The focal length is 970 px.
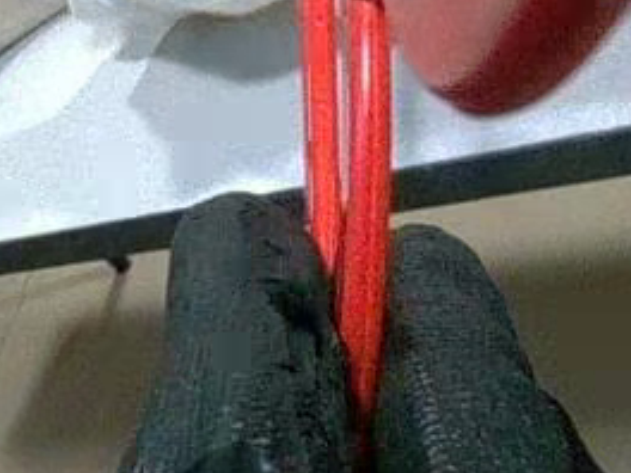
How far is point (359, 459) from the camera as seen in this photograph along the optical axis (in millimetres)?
69

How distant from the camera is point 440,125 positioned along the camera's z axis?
25.2cm

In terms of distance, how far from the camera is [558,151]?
233mm

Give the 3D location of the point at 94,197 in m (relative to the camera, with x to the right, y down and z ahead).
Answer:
(-0.072, -0.013, 0.311)

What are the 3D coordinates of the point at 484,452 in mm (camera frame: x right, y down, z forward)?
(11, 14, 63)

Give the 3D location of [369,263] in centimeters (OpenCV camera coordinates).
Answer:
(0.4, 0.2, 7.8)

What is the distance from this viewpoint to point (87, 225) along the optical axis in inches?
11.90

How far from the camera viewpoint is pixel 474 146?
24.3 cm

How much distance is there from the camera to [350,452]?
0.221 ft

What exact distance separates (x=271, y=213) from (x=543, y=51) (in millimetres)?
30

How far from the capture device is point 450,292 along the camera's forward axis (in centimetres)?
7.7

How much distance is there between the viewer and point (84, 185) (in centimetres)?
31.9

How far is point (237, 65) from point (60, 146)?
74 millimetres

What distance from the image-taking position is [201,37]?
347 millimetres
